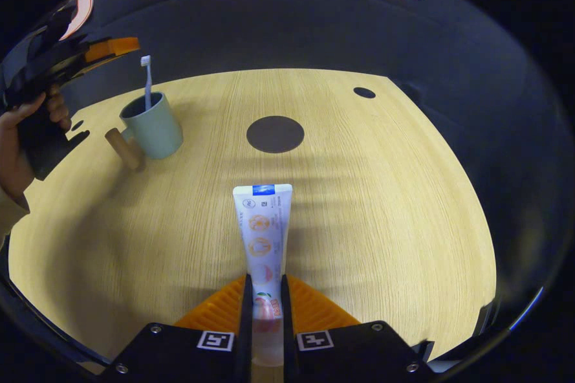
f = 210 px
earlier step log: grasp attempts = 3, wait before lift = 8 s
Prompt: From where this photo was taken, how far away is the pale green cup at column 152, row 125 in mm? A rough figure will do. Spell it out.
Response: two hundred sixty-five millimetres

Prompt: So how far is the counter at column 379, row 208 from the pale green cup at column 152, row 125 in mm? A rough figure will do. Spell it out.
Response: three hundred forty-six millimetres

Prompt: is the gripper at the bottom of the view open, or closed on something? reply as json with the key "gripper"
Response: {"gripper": "closed"}

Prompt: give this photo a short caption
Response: gripper holding a white tube near a mug

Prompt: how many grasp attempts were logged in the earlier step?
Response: 3 attempts

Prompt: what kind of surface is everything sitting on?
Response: a light wood-grain tabletop

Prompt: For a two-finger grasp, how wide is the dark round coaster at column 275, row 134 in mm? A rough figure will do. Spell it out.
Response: ninety-five millimetres

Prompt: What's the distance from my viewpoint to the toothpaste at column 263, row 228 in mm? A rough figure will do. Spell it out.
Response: one hundred twelve millimetres

